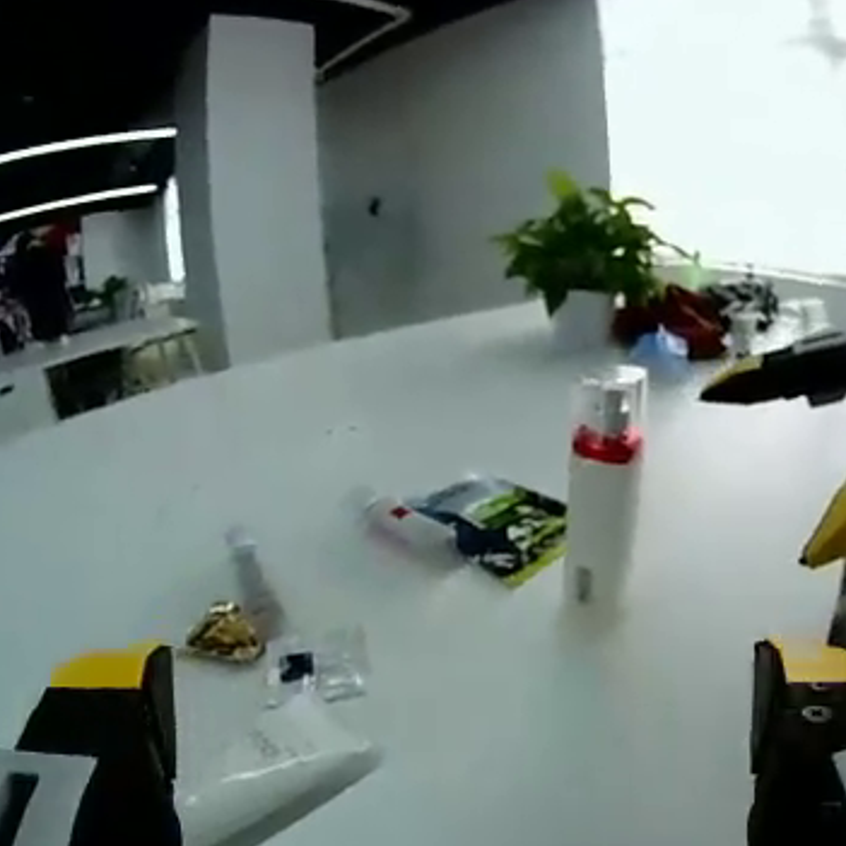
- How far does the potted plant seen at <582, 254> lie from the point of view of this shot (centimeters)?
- Looks like 93.0 cm.
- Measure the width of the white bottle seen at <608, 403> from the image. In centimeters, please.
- roughly 4.2 cm
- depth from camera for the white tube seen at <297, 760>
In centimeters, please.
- About 21.8 cm from the camera.
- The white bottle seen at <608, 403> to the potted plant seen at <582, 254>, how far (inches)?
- Straight line: 29.8 in.
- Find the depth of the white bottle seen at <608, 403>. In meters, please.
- It's about 0.272 m away.
